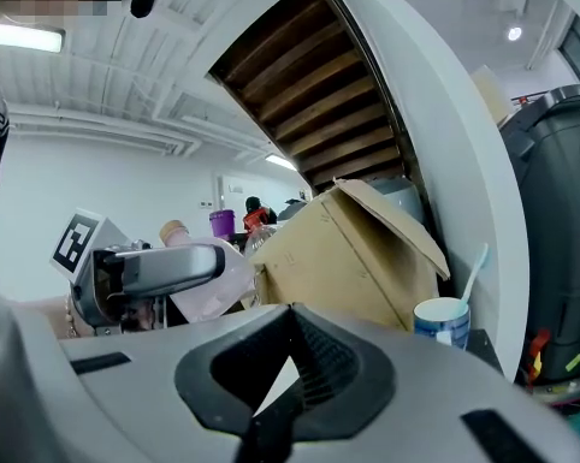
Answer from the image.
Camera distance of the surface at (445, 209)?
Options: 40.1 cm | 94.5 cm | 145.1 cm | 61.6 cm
94.5 cm
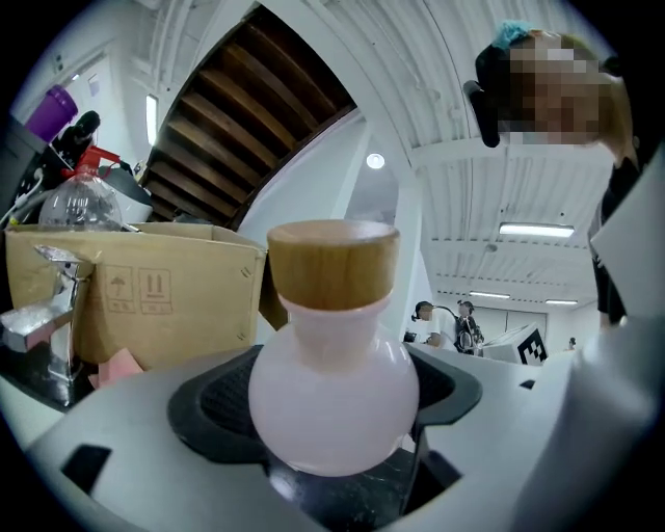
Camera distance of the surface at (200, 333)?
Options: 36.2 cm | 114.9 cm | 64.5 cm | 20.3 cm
20.3 cm
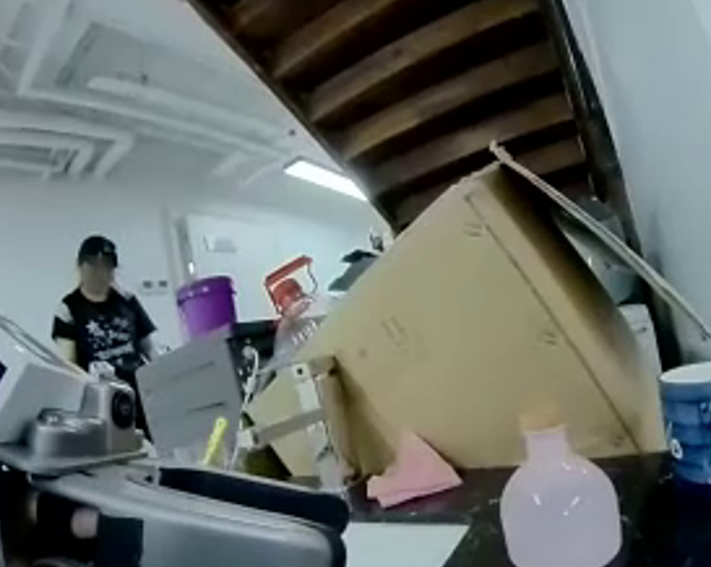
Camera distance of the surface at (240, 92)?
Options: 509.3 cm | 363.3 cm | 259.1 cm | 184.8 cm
259.1 cm
